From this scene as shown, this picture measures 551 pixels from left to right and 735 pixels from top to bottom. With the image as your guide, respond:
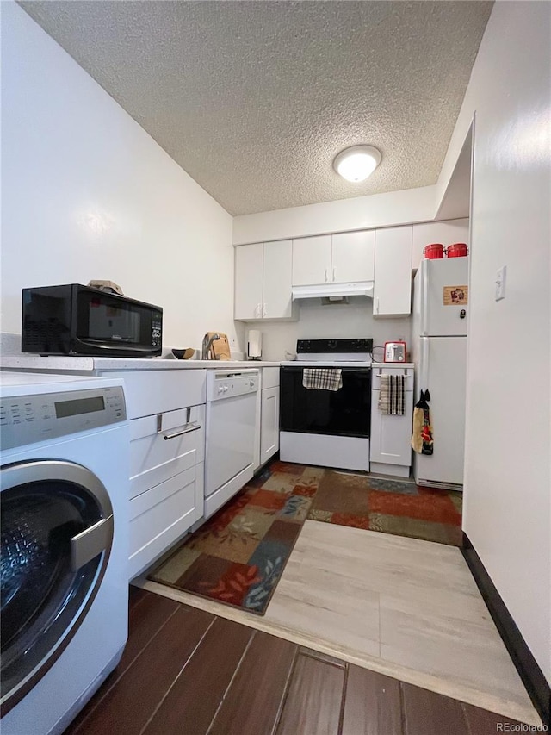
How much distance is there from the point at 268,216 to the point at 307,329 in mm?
1227

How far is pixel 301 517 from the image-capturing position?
5.46 ft

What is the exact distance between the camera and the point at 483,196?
48.8 inches

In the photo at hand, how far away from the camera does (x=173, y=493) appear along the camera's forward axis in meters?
1.23

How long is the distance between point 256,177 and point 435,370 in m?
2.10

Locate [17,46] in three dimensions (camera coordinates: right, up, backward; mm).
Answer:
(-1099, 1369, -1210)

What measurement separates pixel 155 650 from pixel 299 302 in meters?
2.77

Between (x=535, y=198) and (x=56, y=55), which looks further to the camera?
(x=56, y=55)

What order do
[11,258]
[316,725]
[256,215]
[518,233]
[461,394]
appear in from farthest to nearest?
[256,215] → [461,394] → [11,258] → [518,233] → [316,725]

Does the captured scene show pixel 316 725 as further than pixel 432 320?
No

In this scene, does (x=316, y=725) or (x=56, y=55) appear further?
(x=56, y=55)

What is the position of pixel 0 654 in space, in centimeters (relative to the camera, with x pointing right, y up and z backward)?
(-53, -55, -55)

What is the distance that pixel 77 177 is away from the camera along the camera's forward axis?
1.46m

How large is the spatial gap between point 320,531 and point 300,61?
7.95 feet

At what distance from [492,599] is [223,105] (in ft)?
8.92

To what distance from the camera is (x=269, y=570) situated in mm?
1231

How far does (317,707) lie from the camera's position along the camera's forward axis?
751 mm

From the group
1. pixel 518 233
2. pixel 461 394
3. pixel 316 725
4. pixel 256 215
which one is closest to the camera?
pixel 316 725

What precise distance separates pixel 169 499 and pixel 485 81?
2.29 m

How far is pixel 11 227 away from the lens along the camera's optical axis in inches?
47.4

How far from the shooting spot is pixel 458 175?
72.9 inches

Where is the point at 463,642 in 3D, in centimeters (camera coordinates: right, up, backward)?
(62, -91, -94)

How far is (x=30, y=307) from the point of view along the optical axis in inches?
45.7
